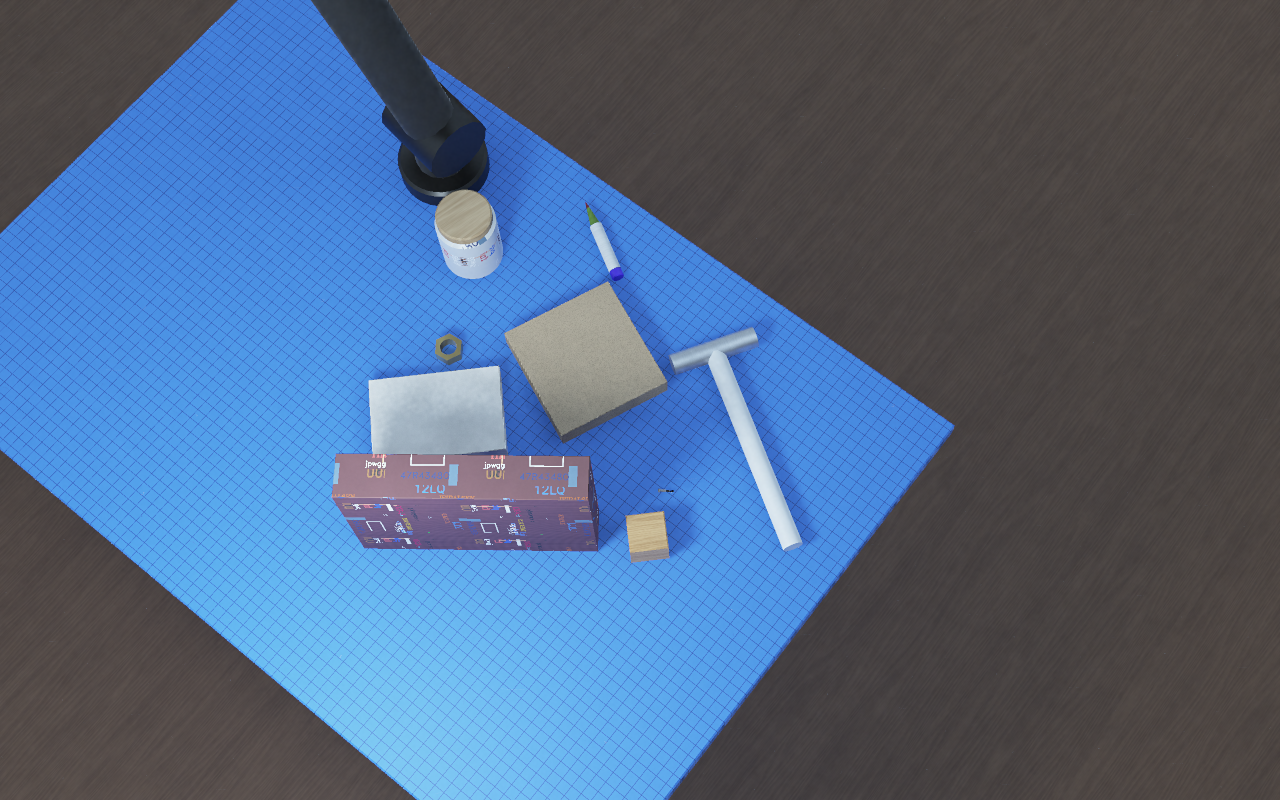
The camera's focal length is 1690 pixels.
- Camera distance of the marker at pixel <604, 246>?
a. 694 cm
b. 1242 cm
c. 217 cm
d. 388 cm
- c
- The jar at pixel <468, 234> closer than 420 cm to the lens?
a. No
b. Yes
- b
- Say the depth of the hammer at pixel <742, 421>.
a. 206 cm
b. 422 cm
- a
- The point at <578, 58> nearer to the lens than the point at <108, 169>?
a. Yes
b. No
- b
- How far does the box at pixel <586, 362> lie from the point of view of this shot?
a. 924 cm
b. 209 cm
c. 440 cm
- b
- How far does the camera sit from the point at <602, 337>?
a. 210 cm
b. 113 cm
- a
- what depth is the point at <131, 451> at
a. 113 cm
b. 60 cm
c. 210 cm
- c
